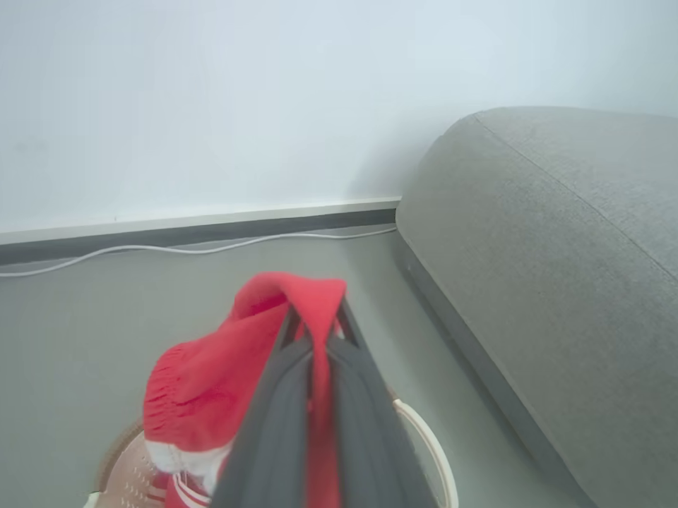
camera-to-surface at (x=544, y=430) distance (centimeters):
42
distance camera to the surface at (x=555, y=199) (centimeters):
40
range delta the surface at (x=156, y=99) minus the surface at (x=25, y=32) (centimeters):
11
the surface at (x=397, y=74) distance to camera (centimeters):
59
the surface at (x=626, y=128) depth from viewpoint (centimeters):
51
